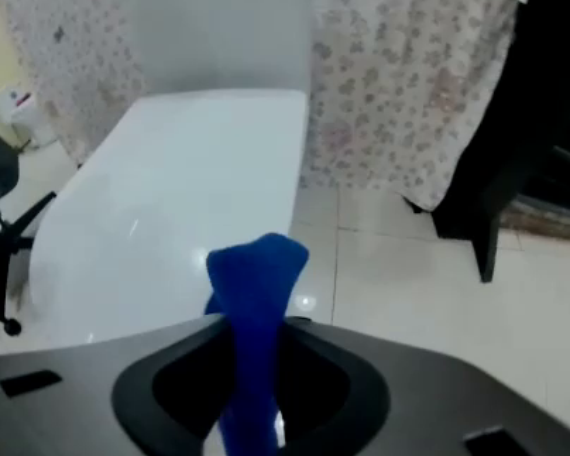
Prompt: Check whether the distance from the camera to the surface at (x=234, y=199) is below 500 millimetres. Write 1 for yes and 0 for no.
Response: 1

Prompt: How much distance separates the camera from the surface at (x=83, y=229)? Answer in millimeters.
Response: 210 millimetres

Prompt: What's the straight distance from the surface at (x=234, y=199) over to the surface at (x=93, y=132)? Answer in millimeters.
Response: 1072 millimetres

Prompt: Tell me the distance between the camera and the surface at (x=244, y=233). Answer in millimeters.
Response: 215 millimetres

Prompt: Find the depth of the surface at (x=109, y=43). Answer in millimeters.
Response: 406 millimetres

Prompt: From where this photo was taken, how far away is the surface at (x=192, y=23)? Answer in millimeters.
Response: 246 millimetres

Prompt: From this vantage point, how far off is the surface at (x=93, y=132)? Answer in millimeters.
Response: 720 millimetres

Prompt: Please verify whether the lens is less than 200 millimetres from the surface at (x=270, y=373). Write 1 for yes and 0 for no.
Response: 1

